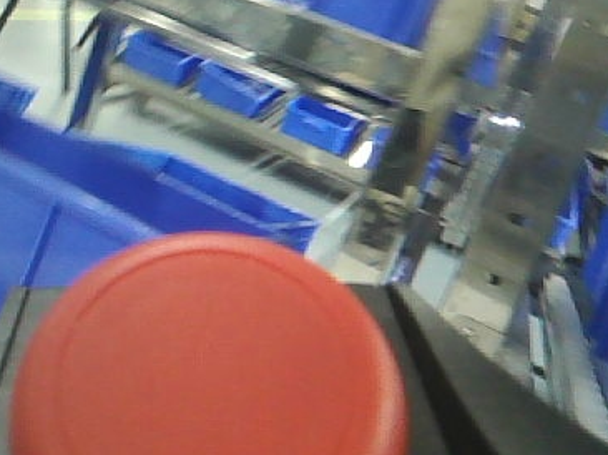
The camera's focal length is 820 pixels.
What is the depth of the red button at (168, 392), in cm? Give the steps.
Real size ≈ 3.5 cm
Edges: (14, 392), (402, 392)
Size in the image = 402 - 14 = 388 px
Distance = focal length · real size / size in the image = 820 · 3.5 / 388 = 7.4 cm
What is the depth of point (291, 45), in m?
0.635
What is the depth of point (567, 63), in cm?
58.4
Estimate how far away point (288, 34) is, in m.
0.635
